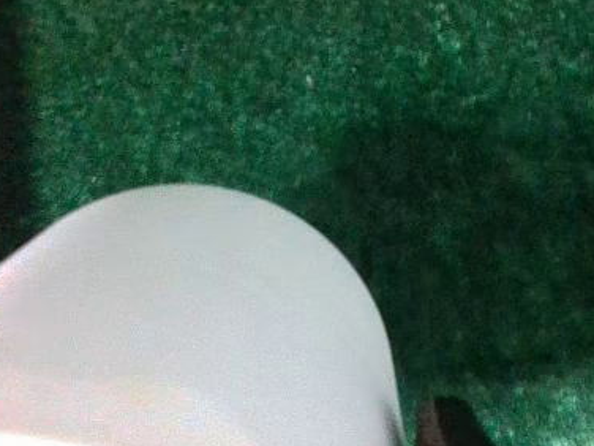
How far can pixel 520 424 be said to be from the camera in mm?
219

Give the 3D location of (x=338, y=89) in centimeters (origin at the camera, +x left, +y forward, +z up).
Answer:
(-0.9, 20.3, 2.8)

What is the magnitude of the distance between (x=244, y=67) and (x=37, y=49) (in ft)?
0.148

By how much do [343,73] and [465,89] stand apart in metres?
0.026

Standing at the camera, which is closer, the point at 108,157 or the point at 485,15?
the point at 485,15

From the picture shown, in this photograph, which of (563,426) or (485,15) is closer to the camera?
(485,15)

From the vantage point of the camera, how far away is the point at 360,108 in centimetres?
20.3

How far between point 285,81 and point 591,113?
0.064 metres

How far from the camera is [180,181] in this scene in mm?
215

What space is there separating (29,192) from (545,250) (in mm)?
116

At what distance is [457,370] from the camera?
21.7 centimetres

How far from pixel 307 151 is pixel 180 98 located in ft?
0.096

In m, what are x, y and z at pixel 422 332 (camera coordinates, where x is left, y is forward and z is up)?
(-0.028, 0.216, -0.025)

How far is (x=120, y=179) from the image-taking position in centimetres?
21.7

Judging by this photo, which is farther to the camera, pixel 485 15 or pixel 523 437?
pixel 523 437

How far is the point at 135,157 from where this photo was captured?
21.5 cm

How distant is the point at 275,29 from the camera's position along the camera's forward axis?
20.2 cm

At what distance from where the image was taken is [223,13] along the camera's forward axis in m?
0.203

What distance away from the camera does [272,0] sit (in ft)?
0.657

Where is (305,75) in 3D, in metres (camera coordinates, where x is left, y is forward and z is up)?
(-0.002, 0.203, 0.031)
